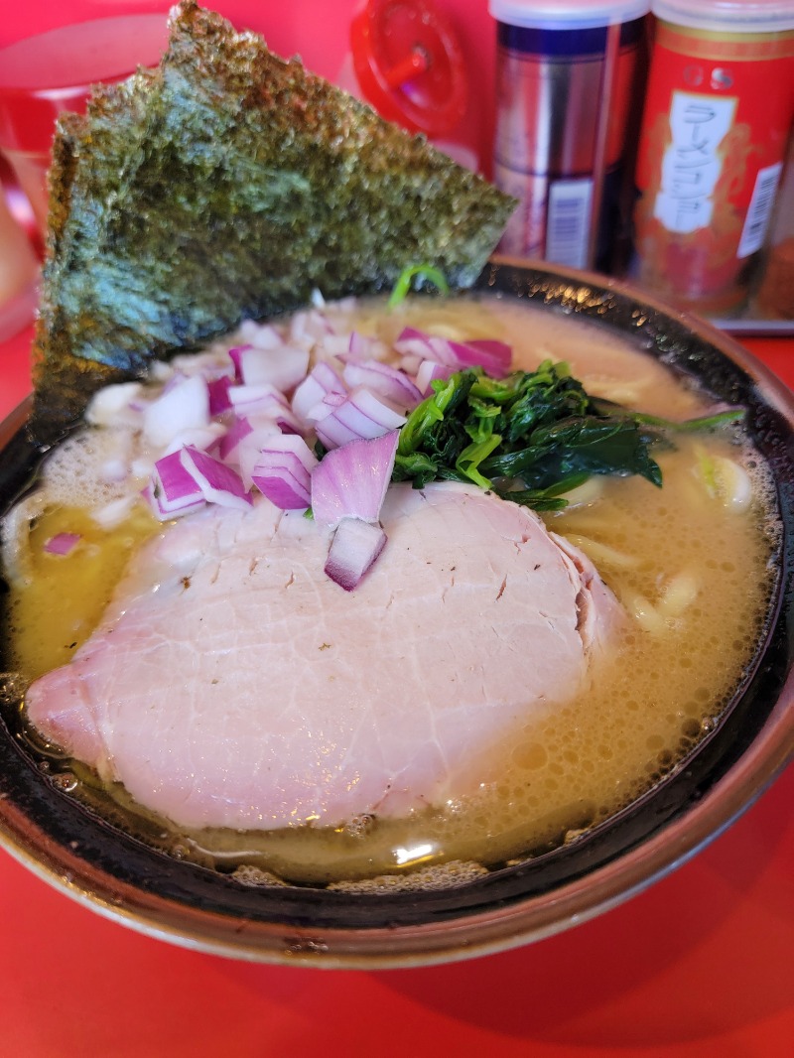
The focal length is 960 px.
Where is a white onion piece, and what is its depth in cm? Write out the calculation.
Location: (353, 479)
Edges: (316, 521), (398, 433)
Span in pixels = √((398 − 316)² + (521 − 433)²) = 120 px
Actual span ≈ 2.5 cm
Distance from the camera = focal length × actual span / span in pixels = 960 × 2.5 / 120 = 20.0 cm
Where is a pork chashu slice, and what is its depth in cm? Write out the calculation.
Location: (329, 660)
Edges: (32, 720), (616, 605)
Span in pixels = √((616 − 32)² + (720 − 605)²) = 595 px
Actual span ≈ 11.6 cm
Distance from the camera = focal length × actual span / span in pixels = 960 × 11.6 / 595 = 18.7 cm
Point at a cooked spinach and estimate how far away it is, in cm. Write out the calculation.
Location: (529, 434)
Edges: (402, 434), (735, 418)
Span in pixels = √((735 − 402)² + (434 − 418)²) = 333 px
Actual span ≈ 7.8 cm
Distance from the camera = focal length × actual span / span in pixels = 960 × 7.8 / 333 = 22.5 cm
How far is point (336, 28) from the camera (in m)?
0.313
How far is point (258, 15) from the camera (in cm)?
31.1
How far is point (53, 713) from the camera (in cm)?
18.8
